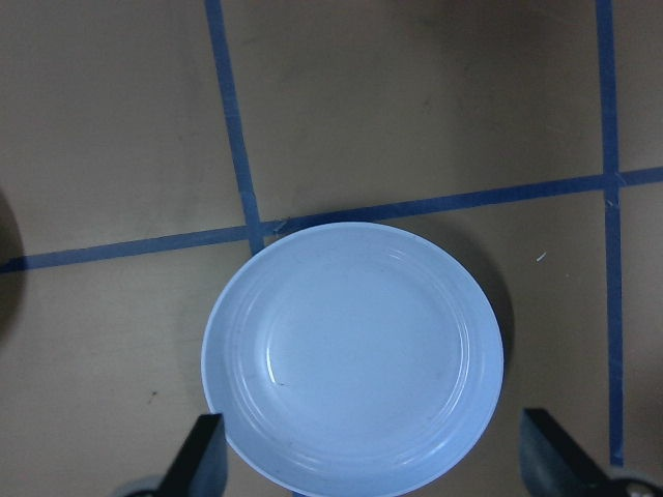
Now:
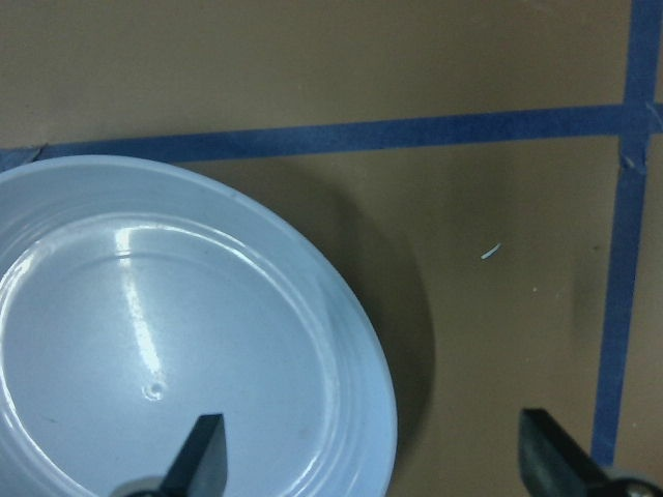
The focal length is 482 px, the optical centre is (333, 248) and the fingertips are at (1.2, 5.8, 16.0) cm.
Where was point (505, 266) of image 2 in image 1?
[549, 264]
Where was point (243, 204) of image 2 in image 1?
[419, 242]
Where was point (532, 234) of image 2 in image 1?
[562, 245]
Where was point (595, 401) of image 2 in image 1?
[607, 337]
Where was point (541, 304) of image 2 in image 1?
[571, 283]
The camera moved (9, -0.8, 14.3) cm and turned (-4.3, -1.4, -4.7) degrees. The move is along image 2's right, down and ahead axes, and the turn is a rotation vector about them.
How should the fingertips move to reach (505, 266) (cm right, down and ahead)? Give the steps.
Match in image 1: (549, 264)
Lens distortion: small
Corrected for the turn = (549, 264) rotated by (4.3, 1.4, 4.7) degrees = (562, 246)
Shift in x = 562 - 505 = 57 px
Pixels from centre = 562 - 333 = 229 px
Depth = (focal length * move right - pixels from centre * move ahead) / shift = (482 * 9 - 229 * 14.3) / 57 = (4338 - 3274.7) / 57 = 1063.3 / 57 = 18.7 cm
Right of the camera = (x - centre x) * depth / focal length = (505 - 333) * 18.7 / 482 = 6.7 cm
Down from the camera = (y - centre y) * depth / focal length = (266 - 248) * 18.7 / 482 = 0.7 cm
From the fingertips = (right, down, depth) - fingertips = (6.7, 0.7, 18.7) - (1.2, 5.8, 16.0) = (5.5, -5.1, 2.7) cm
Would the fingertips close on that exact spot? no
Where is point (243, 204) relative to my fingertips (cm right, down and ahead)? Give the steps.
Match in image 1: (419, 242)
Lens distortion: small
Corrected for the turn = (419, 242) rotated by (4.3, 1.4, 4.7) degrees = (433, 213)
Shift in x = 433 - 243 = 190 px
Pixels from centre = 433 - 333 = 100 px
Depth = (focal length * move right - pixels from centre * move ahead) / shift = (482 * 9 - 100 * 14.3) / 190 = (4338 - 1430) / 190 = 2908 / 190 = 15.3 cm
Right of the camera = (x - centre x) * depth / focal length = (243 - 333) * 15.3 / 482 = -2.9 cm
Down from the camera = (y - centre y) * depth / focal length = (204 - 248) * 15.3 / 482 = -1.4 cm
From the fingertips = (right, down, depth) - fingertips = (-2.9, -1.4, 15.3) - (1.2, 5.8, 16.0) = (-4.1, -7.2, -0.7) cm
Would the fingertips close on that exact spot? no
